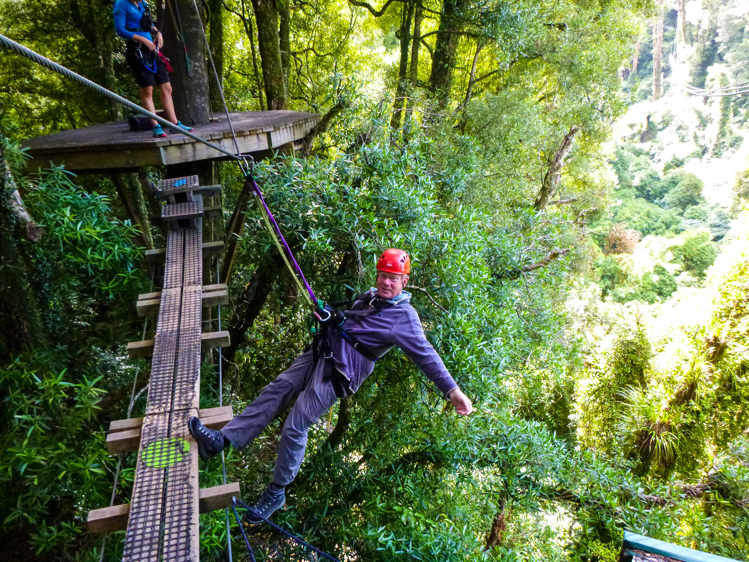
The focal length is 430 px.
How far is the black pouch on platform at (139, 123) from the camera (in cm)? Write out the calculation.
Opposite edges: (128, 124), (155, 121)
True size ≈ 27.3 cm
Apparent size = √((155 − 128)² + (124 − 121)²) = 27 px
Distance = focal length × true size ÷ apparent size = 430 × 27.3 ÷ 27 = 434.8 cm
